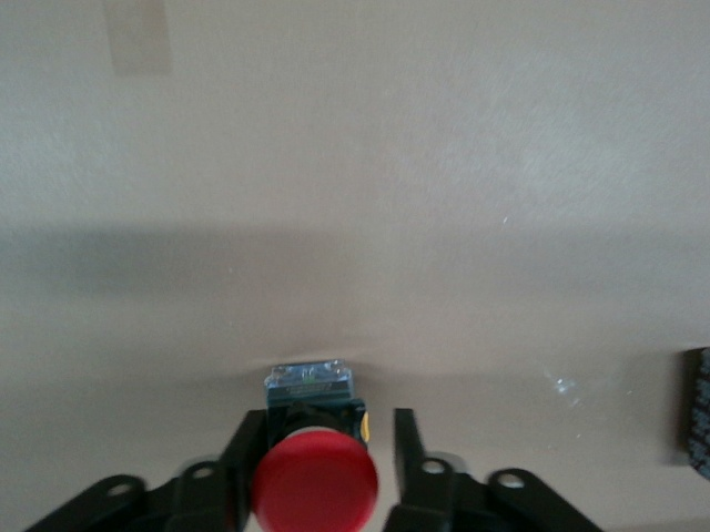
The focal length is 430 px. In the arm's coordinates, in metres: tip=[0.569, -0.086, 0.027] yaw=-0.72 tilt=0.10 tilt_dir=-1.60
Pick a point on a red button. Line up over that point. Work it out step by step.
Red button: pixel (315, 481)
Spot straight below the gripper: (331, 433)
Error right in the picture ≈ -0.005 m
Error up in the picture ≈ 0.005 m (as if seen from straight overhead; perspective puts the point's pixel below the landing spot)
Picture right, in the arm's axes = (cos(yaw), sin(yaw)) = (cos(-0.72), sin(-0.72)) = (0.752, -0.659)
Picture up, in the arm's axes = (-sin(yaw), cos(yaw)) = (0.659, 0.752)
Move = error right × picture right + error up × picture up = -0.005 × (0.752, -0.659) + 0.005 × (0.659, 0.752) = (0.000, 0.007) m
Goal = tip + move = (0.569, -0.086) + (0.000, 0.007) = (0.569, -0.079) m
Distance to move = √(0.000² + 0.007²) = 0.007 m
Lined up before moving (within 0.02 m)? 0.007 < 0.02, so yes
